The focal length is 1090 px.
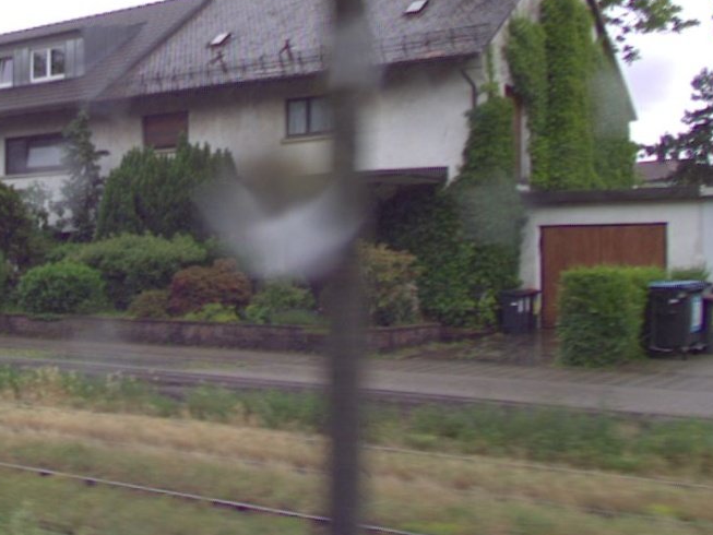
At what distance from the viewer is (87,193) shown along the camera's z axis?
29546 millimetres

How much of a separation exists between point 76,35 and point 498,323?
15149 mm

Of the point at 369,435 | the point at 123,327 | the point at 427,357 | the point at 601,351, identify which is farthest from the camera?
the point at 123,327

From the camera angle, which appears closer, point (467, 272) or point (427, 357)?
point (427, 357)

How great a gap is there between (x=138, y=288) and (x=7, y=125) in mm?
10692

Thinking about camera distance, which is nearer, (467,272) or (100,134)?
(467,272)

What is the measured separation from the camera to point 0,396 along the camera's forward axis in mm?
13649

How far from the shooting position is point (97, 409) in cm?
1249

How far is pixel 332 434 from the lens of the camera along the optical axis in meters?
11.3

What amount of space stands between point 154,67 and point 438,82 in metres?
9.41

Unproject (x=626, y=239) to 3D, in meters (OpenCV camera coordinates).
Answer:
(5.66, -0.60, 25.84)

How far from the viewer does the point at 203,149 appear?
29.1m

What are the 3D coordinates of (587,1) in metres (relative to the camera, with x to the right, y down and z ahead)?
(6.14, -7.15, 32.22)

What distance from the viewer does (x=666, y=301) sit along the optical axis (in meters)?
20.4

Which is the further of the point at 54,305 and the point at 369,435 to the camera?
the point at 54,305

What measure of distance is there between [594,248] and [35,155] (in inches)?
710

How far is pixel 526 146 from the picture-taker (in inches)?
1105

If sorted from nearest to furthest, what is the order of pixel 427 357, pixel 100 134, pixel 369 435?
1. pixel 369 435
2. pixel 427 357
3. pixel 100 134

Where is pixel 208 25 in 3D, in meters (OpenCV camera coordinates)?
(-4.48, -7.17, 33.07)

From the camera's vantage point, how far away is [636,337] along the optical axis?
19.5 m

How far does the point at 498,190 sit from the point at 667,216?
3.45m

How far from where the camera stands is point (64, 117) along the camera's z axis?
31.5m

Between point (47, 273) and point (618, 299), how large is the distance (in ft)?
49.6
